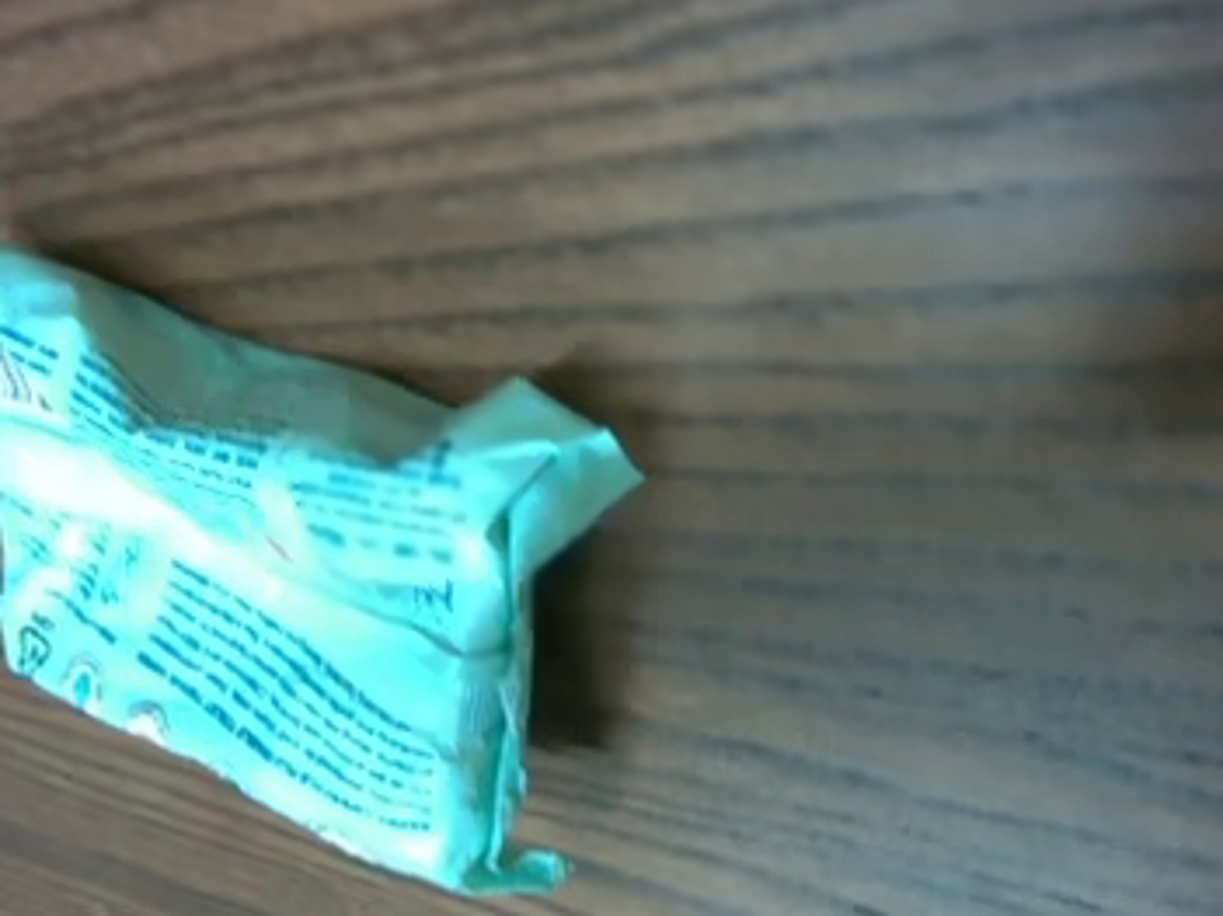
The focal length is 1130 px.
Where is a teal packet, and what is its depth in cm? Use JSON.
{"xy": [280, 531], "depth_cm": 14.2}
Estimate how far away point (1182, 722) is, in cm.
13.8
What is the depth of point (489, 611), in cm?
13.4
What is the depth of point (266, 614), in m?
0.152
